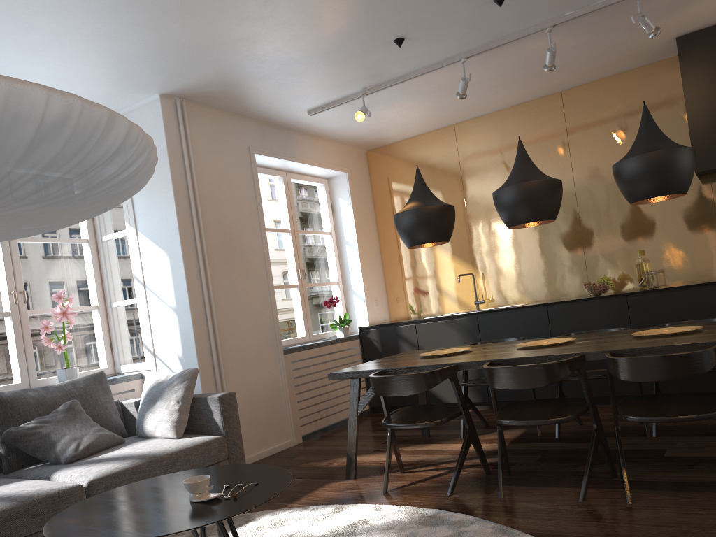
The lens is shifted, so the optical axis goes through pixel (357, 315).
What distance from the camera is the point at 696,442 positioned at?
362 centimetres

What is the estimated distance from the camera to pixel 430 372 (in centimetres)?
330

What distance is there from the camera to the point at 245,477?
2.34 m

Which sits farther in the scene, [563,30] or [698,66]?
[698,66]

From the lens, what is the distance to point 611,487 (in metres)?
3.06

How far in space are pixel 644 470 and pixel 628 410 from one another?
55 centimetres

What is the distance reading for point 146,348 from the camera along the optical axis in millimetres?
4725

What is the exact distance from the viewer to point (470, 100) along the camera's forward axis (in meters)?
5.58

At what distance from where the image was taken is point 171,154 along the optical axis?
4.47 metres

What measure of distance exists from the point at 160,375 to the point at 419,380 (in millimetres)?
1781

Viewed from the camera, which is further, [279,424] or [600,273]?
[600,273]

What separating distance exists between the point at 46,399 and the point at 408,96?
364 centimetres

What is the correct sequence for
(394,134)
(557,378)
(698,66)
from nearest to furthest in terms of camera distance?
(557,378) → (698,66) → (394,134)

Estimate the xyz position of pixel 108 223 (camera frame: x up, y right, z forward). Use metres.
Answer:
(4.46, -12.13, 30.09)

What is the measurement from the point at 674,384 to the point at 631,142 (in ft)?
7.06

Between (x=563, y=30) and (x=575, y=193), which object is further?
(x=575, y=193)

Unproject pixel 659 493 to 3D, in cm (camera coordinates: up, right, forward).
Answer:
(-83, 140, 287)

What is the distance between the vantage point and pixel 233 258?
4.87 metres

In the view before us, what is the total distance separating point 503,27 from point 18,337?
395cm

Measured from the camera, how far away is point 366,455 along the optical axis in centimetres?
448

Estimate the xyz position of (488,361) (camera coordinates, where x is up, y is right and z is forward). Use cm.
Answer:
(-25, 71, 336)

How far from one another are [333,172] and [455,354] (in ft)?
9.99

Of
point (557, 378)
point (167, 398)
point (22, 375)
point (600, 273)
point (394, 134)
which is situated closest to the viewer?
point (557, 378)
